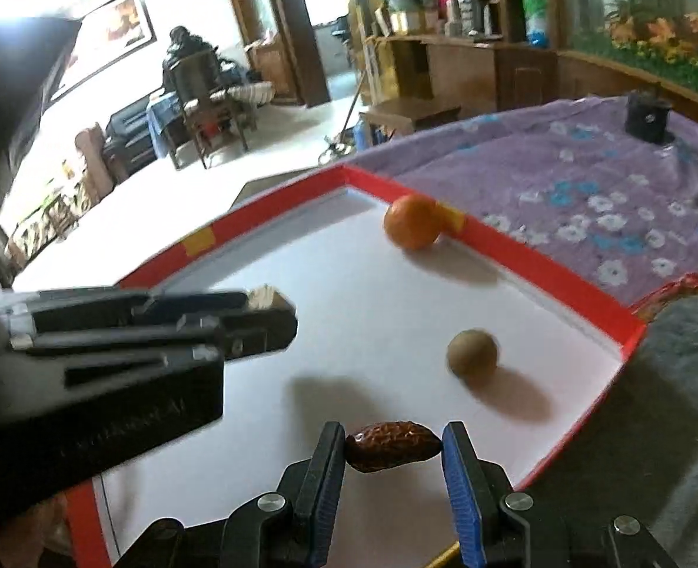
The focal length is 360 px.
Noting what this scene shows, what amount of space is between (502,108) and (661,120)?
3.809 ft

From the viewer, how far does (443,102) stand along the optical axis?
1.567m

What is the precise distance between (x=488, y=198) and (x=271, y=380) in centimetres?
21.6

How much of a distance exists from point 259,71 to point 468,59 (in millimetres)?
3436

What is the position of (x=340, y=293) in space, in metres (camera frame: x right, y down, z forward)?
(-0.005, 0.006, 0.211)

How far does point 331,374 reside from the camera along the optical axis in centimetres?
16.8

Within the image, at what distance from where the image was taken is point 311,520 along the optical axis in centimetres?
6.6

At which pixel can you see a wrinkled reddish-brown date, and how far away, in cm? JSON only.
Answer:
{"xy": [394, 446], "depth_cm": 11.0}

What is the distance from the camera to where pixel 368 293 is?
0.207m

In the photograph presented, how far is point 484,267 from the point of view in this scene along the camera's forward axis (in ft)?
0.675

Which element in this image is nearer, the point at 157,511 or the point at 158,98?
the point at 157,511

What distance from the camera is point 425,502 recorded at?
11.4cm

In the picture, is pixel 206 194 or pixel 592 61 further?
pixel 206 194

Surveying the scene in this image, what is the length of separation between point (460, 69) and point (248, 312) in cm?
163.5

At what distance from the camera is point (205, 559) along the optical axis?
0.057 m

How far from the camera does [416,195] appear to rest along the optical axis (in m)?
0.231

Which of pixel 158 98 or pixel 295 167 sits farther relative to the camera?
pixel 158 98

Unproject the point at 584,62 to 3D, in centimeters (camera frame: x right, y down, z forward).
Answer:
(81.6, -87.1, 95.1)
